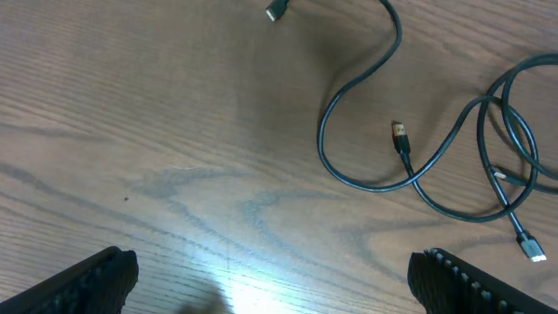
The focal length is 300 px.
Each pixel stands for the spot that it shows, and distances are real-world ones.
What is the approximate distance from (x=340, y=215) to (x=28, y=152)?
1.083 ft

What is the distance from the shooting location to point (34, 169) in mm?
306

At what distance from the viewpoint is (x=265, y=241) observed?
0.309 metres

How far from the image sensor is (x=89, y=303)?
7.4 centimetres

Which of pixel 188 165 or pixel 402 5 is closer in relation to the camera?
pixel 188 165

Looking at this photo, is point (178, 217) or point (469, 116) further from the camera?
point (469, 116)

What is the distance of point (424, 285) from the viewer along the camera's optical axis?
0.090 metres

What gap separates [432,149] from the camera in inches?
12.88

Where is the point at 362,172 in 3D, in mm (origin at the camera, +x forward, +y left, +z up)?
(321, -89, -17)

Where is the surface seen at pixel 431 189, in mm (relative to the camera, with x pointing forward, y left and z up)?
(323, -163, -35)

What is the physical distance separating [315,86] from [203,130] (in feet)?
0.423

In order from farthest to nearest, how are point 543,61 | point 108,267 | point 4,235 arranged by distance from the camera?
point 543,61
point 4,235
point 108,267

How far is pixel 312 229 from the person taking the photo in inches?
12.32

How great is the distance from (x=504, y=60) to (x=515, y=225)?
0.183 meters

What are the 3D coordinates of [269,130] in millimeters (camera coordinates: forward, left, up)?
(321, 10, 28)

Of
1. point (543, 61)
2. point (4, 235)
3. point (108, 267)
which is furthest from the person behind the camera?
point (543, 61)

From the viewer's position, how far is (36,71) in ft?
1.036

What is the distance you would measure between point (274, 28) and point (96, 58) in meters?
0.194

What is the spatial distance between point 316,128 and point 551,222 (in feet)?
0.894

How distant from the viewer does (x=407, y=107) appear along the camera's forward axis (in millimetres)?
331

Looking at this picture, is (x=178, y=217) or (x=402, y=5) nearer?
(x=178, y=217)

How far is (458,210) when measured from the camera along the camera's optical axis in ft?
1.055

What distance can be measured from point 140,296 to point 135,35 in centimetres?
27.3
